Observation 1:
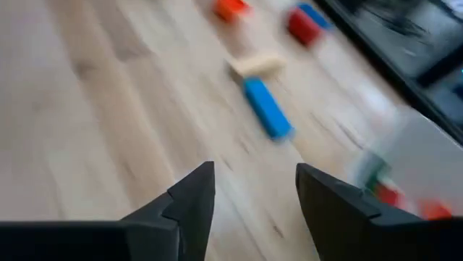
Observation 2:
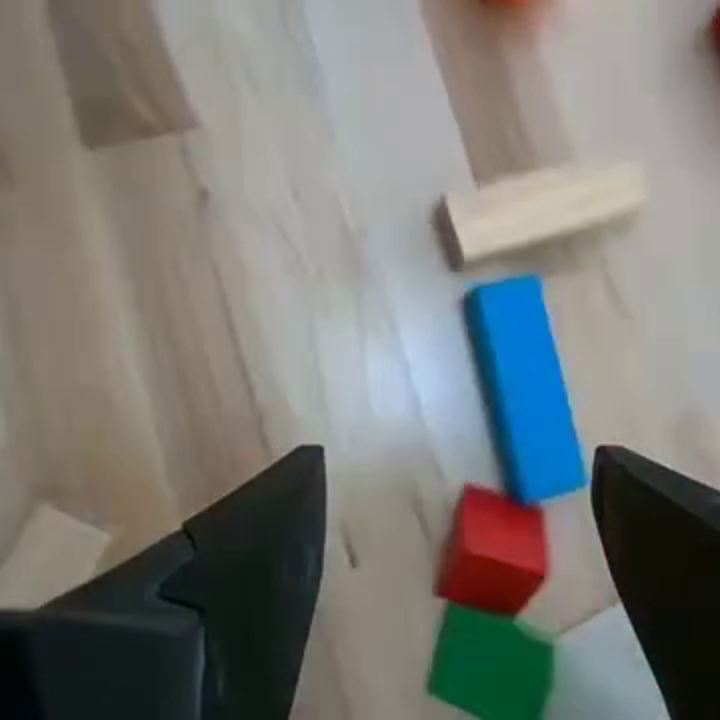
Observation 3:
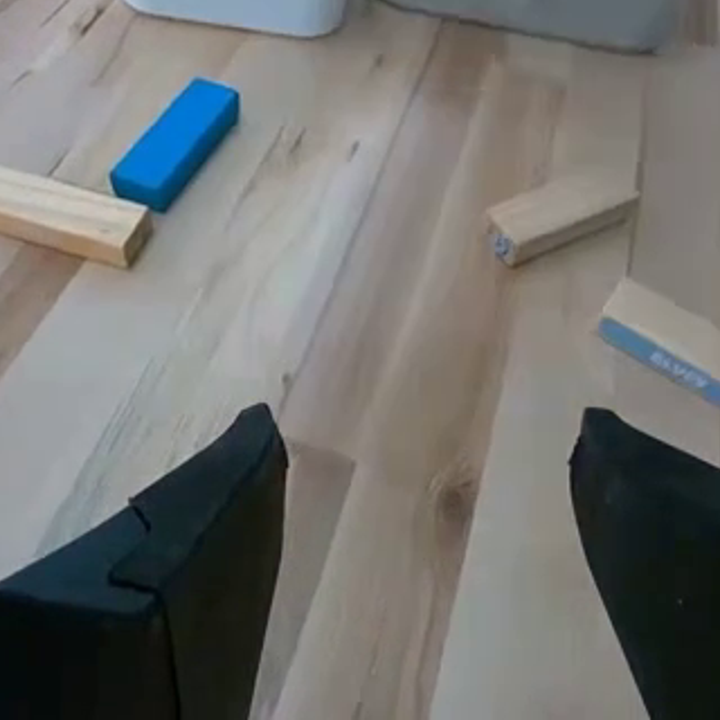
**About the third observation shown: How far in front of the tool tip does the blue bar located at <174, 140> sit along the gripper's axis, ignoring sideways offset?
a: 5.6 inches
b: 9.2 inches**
b

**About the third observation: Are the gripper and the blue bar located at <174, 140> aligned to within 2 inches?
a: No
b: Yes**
a

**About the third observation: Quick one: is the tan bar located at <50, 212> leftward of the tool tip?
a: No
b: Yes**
b

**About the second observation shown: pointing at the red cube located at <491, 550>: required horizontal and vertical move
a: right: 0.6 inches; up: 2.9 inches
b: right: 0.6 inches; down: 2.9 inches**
b

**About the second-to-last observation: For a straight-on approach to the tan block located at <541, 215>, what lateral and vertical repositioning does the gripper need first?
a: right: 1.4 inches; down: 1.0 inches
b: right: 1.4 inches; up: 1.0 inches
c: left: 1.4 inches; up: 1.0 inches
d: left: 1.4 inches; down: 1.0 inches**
b

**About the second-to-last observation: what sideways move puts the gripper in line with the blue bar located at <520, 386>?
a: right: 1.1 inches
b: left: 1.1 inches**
a

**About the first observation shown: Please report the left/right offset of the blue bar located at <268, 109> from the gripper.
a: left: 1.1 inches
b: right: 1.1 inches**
b

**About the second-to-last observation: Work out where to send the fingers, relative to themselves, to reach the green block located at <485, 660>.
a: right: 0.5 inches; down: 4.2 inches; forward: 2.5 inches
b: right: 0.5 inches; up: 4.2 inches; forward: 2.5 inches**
a

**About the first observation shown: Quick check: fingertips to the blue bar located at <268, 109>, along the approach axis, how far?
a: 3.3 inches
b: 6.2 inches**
b

